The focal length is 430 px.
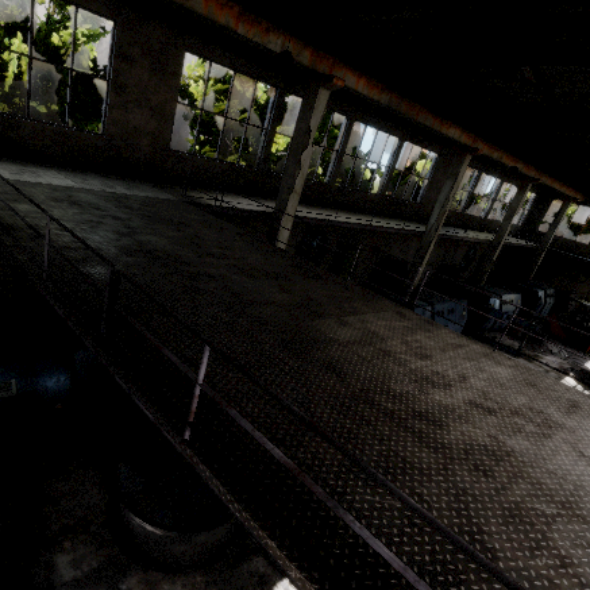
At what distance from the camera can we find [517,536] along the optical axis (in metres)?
2.66

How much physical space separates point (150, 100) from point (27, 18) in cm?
839

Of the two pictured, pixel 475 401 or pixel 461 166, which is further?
pixel 461 166

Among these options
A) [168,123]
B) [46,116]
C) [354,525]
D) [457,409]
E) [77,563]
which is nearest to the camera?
[354,525]

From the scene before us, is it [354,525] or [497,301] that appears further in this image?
[497,301]

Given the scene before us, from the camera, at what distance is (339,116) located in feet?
108

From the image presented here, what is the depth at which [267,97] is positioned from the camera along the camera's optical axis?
83.6 feet

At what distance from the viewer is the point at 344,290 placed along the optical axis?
22.8ft

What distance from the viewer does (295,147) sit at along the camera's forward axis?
12657 mm

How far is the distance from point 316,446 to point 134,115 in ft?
37.5

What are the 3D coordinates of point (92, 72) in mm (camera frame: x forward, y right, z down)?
(14487, -6867, -7466)

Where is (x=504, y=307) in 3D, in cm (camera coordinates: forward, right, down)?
(2417, 1081, 76)

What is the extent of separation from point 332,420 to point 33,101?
16.2 metres

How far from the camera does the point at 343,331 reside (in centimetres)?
517

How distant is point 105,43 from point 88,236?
89771 mm

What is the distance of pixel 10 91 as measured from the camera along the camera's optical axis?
1370 cm

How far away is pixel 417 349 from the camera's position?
5.34 m

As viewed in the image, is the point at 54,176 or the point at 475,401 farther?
the point at 54,176

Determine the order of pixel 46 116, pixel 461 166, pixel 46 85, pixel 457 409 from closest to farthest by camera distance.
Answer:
pixel 457 409 < pixel 46 116 < pixel 46 85 < pixel 461 166

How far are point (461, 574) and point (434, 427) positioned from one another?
4.81 ft

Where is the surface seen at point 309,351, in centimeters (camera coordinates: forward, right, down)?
(433, 13, 58)

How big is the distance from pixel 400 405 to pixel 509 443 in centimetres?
92

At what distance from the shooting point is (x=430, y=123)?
16.6 metres
